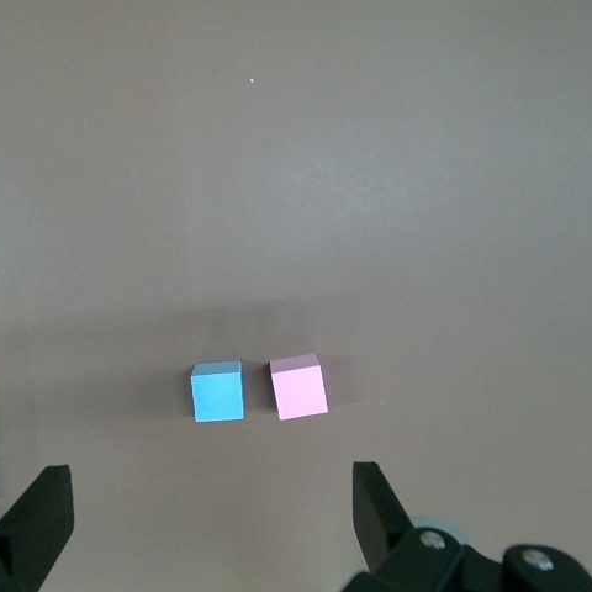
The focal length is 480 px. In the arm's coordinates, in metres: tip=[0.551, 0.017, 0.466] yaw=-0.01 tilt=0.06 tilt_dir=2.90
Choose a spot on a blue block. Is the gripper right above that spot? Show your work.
Blue block: pixel (218, 400)
Where the gripper would land: (254, 306)
Offset right in the image ≈ -0.044 m
Offset up in the image ≈ -0.109 m
Image right, in the arm's axes = (cos(yaw), sin(yaw)) = (cos(-0.01), sin(-0.01)) = (1.000, -0.010)
Image up, in the arm's axes = (-sin(yaw), cos(yaw)) = (0.010, 1.000)
Move = offset right × image right + offset up × image up = -0.044 × (1.000, -0.010) + (-0.109) × (0.010, 1.000) = (-0.045, -0.109) m
Goal = tip + move = (0.551, 0.017) + (-0.045, -0.109) = (0.506, -0.092) m
Distance to move = √((-0.045)² + (-0.109)²) = 0.118 m
Lined up (within 0.02 m)? 0.118 ≥ 0.02, so no
